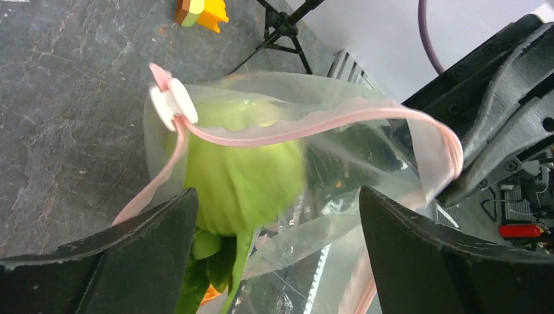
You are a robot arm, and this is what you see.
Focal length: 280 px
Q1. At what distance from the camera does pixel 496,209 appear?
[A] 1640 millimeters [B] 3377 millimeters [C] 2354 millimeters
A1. B

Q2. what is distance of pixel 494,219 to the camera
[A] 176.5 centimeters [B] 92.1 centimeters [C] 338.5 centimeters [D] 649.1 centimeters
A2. C

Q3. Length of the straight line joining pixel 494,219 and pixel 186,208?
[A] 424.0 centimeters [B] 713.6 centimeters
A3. A

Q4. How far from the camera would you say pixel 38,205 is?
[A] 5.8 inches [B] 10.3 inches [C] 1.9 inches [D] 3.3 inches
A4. B

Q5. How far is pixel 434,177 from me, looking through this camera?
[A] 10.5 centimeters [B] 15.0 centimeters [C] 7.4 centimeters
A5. A

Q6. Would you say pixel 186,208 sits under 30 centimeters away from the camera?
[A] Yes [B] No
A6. A

